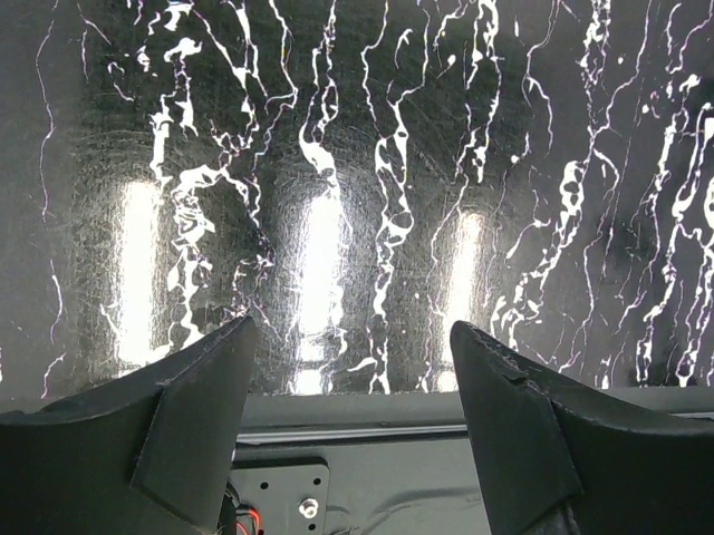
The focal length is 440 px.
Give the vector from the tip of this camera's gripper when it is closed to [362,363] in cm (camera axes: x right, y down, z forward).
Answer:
(0.4, 5.2, 18.8)

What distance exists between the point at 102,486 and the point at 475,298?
0.324 m

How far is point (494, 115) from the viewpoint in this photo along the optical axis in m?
0.331

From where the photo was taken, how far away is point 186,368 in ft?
0.308

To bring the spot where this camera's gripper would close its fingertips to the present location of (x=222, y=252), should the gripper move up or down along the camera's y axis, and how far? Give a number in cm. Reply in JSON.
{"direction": "up", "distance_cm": 3.2}

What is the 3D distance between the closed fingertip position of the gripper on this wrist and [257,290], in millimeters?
169

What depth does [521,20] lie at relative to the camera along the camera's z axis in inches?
12.73

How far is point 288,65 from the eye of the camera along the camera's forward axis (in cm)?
28.2

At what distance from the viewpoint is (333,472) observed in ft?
1.135

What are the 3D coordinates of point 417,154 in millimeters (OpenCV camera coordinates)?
(43, -86, 319)

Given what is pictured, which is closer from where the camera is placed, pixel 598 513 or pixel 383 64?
pixel 598 513

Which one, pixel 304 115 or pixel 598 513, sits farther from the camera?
pixel 304 115

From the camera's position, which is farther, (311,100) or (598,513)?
(311,100)

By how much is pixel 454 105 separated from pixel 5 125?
0.285m

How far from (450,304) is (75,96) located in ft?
0.950

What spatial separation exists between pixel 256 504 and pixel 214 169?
24.9cm

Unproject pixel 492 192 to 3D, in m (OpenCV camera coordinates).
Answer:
(0.106, -0.063, 0.343)

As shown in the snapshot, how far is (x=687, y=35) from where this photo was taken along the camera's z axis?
1.212ft

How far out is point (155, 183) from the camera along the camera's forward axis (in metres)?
0.273

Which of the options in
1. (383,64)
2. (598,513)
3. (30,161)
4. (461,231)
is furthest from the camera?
(461,231)

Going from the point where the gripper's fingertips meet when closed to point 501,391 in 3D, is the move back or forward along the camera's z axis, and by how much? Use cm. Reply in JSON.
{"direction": "back", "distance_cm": 4.9}

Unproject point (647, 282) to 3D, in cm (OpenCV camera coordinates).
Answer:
(27.4, 1.0, 40.8)

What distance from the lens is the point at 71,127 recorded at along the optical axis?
25.4cm

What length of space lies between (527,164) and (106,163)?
0.301 meters

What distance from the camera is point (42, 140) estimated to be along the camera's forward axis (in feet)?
0.824

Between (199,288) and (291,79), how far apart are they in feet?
0.497

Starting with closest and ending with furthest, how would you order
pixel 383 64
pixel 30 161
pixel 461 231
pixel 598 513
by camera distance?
pixel 598 513 < pixel 30 161 < pixel 383 64 < pixel 461 231
